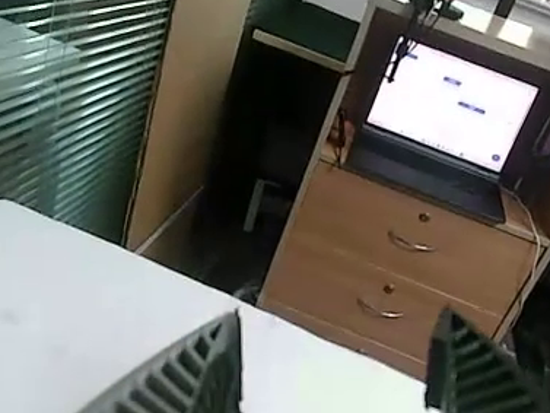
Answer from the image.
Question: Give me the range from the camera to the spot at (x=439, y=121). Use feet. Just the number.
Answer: 4.8

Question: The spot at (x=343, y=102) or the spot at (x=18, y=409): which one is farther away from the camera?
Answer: spot at (x=343, y=102)

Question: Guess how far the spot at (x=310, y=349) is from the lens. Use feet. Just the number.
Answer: 1.9

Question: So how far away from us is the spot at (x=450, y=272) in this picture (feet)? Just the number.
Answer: 4.4

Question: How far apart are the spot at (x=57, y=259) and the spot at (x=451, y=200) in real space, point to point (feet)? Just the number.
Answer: 3.0

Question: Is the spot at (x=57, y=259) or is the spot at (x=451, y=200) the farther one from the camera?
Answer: spot at (x=451, y=200)

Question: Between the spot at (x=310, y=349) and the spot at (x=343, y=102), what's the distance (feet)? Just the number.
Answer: 3.1

